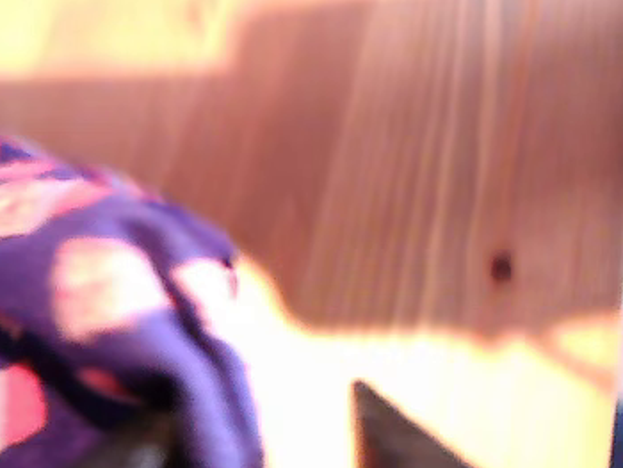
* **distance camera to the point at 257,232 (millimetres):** 222
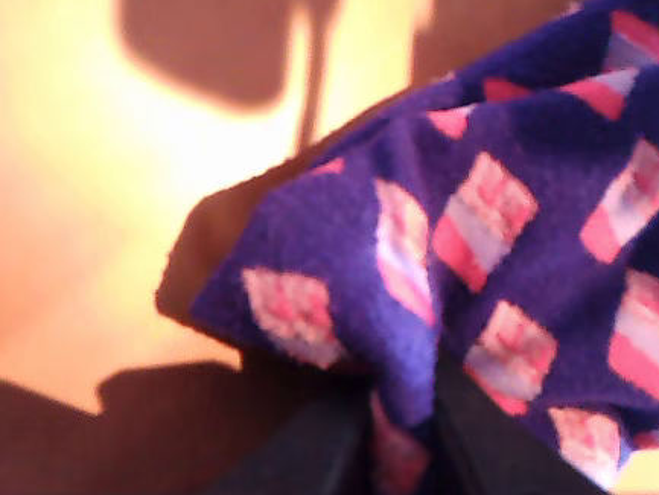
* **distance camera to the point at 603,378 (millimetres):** 124
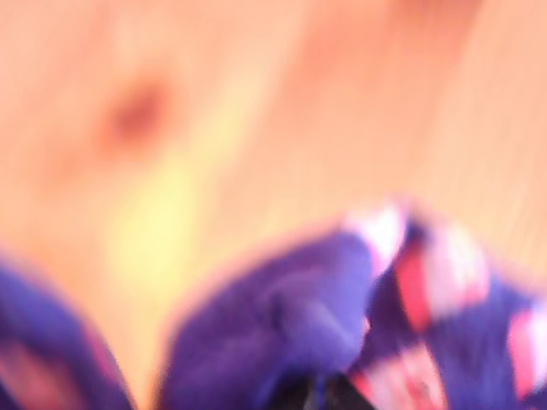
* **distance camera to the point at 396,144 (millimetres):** 188
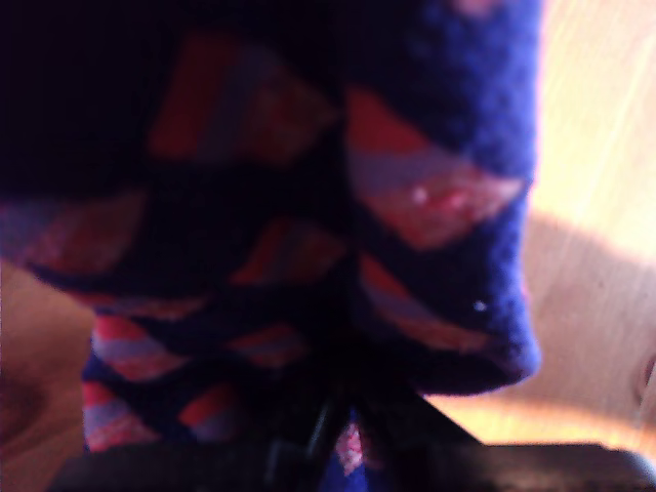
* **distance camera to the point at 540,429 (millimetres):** 145
